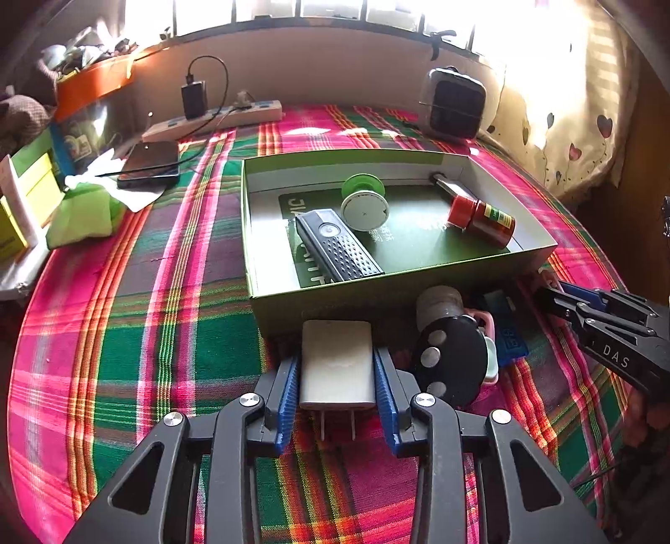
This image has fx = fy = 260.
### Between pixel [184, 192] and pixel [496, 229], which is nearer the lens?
Pixel [496, 229]

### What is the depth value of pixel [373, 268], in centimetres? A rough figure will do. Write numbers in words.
Fourteen centimetres

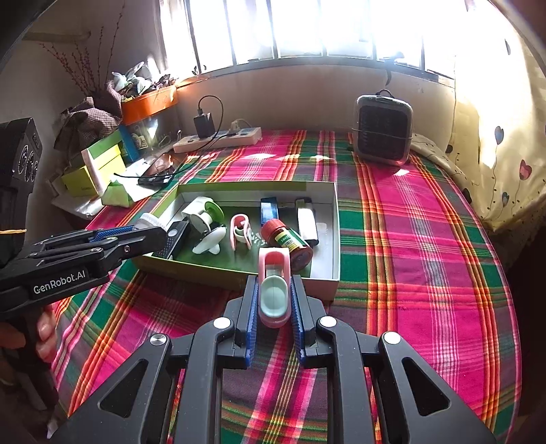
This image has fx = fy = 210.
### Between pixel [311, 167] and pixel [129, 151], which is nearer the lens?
Pixel [311, 167]

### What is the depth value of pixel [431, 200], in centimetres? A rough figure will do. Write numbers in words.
Twenty-seven centimetres

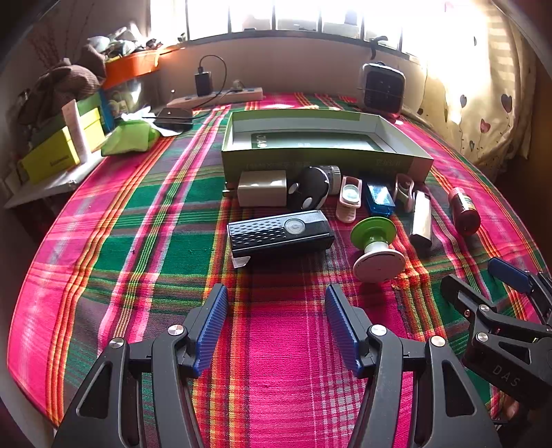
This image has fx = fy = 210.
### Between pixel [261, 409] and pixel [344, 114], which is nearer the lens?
Pixel [261, 409]

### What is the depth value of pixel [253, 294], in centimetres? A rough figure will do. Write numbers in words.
Thirteen centimetres

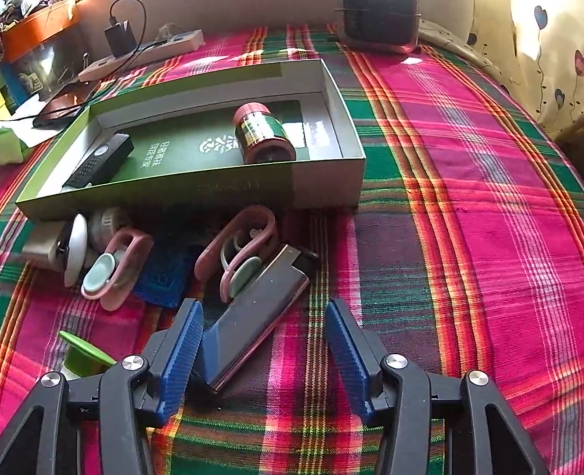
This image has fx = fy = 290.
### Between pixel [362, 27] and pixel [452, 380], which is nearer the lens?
Pixel [452, 380]

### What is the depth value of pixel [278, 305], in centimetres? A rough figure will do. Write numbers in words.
Twelve centimetres

